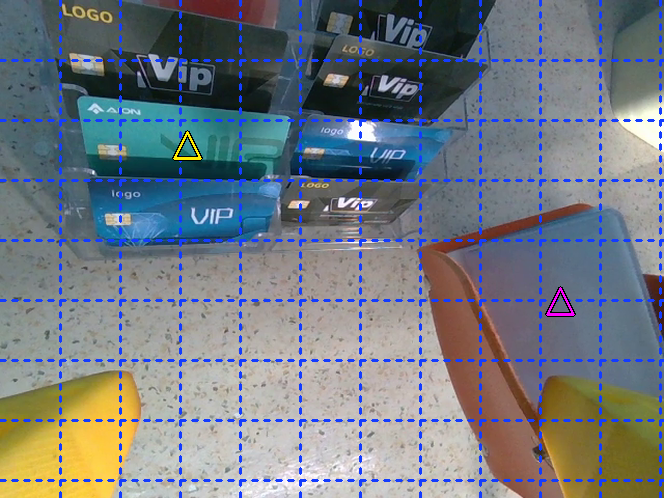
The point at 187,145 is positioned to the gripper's left.
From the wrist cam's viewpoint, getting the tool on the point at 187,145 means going up.
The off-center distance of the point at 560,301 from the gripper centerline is 0.081 m to the right.
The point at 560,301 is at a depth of 0.146 m.
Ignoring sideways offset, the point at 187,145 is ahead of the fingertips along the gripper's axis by 0.113 m.
